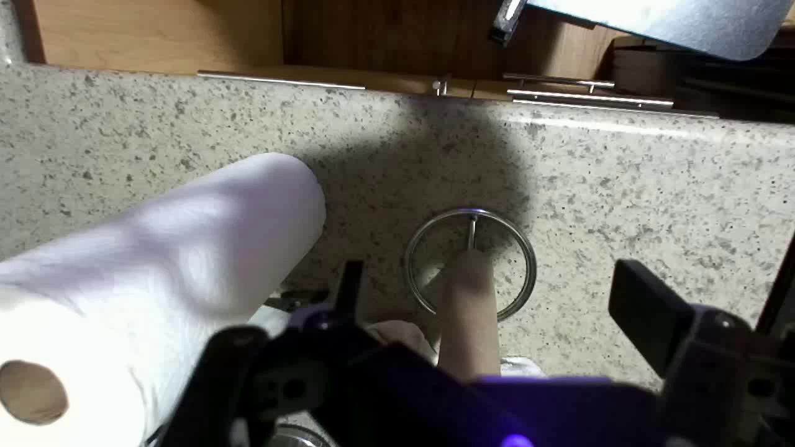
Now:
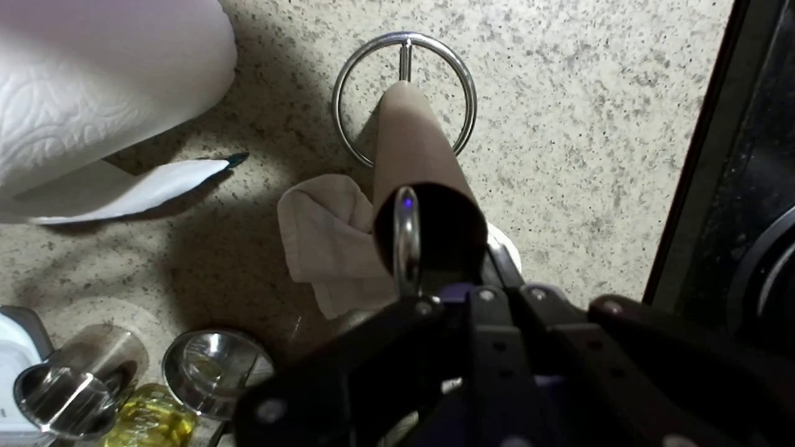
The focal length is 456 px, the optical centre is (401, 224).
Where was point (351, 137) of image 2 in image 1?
[419, 287]
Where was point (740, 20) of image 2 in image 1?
out of view
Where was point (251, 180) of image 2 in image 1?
hidden
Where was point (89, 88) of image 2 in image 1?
hidden
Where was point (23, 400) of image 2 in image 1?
out of view
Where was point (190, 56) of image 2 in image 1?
[289, 251]
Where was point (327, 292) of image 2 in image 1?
hidden
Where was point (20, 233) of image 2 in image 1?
hidden
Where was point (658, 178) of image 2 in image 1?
hidden
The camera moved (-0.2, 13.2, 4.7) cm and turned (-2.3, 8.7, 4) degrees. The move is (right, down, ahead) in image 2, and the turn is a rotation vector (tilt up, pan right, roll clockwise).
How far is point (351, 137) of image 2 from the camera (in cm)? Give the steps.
Same point in image 1: (419, 287)
Lens distortion: small
Without the rotation = (419, 287) rotated by (2.3, -8.7, -4) degrees = (353, 270)
Disparity in y = 270 - 137 = 133 px
Pixels from centre = 270 - 224 = 46 px
Depth = (focal length * move down - pixels from centre * move ahead) / disparity = (456 * 13.2 - 46 * 4.7) / 133 = (6019.2 - 216.2) / 133 = 5803 / 133 = 43.6 cm
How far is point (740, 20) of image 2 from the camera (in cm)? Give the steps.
Same point in image 1: out of view, so can't triangulate
Depth by eye: about 38.9 cm
